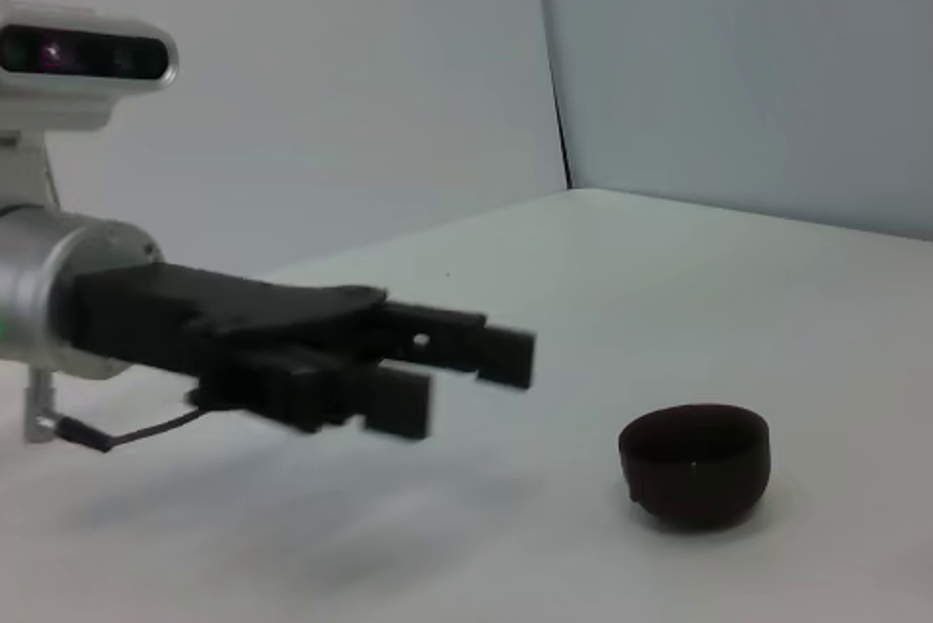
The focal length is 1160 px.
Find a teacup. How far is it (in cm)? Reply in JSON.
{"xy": [693, 463], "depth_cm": 40.5}
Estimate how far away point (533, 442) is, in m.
0.519
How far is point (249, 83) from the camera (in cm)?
85.5
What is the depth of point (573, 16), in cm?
93.2
